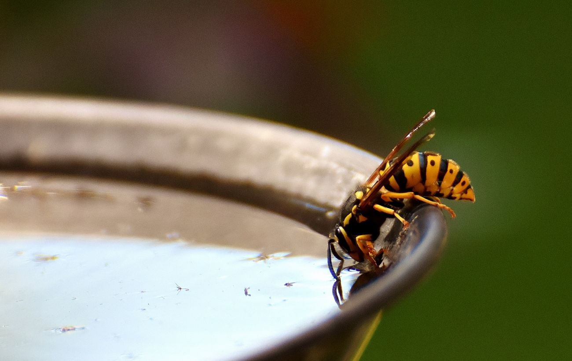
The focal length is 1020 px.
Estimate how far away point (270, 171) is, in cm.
9.0
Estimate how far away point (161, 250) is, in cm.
8.3
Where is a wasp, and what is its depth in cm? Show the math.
Pixel: (393, 196)
Endpoints: (328, 255), (441, 156)
Size in the image = sqrt((441 - 328)^2 + (255 - 156)^2) = 150 px
Actual size: about 1.2 cm
Distance = focal length * actual size / size in the image = 1020 * 1.2 / 150 = 8.2 cm
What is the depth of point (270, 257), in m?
0.080
